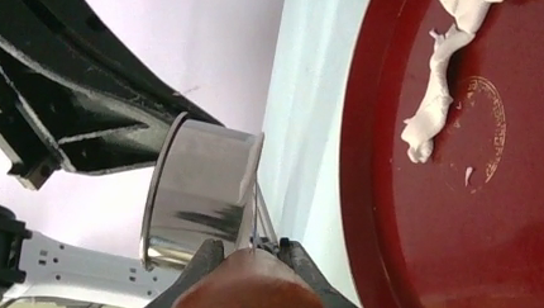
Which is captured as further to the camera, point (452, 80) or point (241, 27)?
point (241, 27)

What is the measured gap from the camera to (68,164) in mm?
272

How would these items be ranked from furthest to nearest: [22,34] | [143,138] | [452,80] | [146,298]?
1. [146,298]
2. [452,80]
3. [143,138]
4. [22,34]

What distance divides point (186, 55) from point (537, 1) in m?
0.652

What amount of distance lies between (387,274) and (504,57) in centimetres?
18.6

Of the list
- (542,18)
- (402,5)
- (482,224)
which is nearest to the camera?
(542,18)

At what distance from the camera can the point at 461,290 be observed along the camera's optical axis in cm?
32.6

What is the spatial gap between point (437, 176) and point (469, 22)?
0.099 meters

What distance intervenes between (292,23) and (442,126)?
1.420ft

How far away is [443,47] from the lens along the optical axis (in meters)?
0.344

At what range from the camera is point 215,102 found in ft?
3.016

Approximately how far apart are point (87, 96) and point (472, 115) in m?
0.218

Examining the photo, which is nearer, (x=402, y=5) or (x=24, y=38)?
(x=24, y=38)

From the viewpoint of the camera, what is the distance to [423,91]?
0.390m

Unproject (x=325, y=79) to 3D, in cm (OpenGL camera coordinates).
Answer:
(5.8, 8.1, -60.1)

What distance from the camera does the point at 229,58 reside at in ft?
2.911

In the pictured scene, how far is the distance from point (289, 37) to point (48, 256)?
16.67 inches

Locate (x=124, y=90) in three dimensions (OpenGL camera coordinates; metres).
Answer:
(-0.065, 0.028, -0.241)

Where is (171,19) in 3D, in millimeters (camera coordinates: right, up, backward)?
(-154, 204, -840)

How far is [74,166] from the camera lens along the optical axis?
10.68 inches

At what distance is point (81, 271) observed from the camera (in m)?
0.584

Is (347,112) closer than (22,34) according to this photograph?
No

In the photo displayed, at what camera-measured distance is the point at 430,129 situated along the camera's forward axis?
1.183 ft
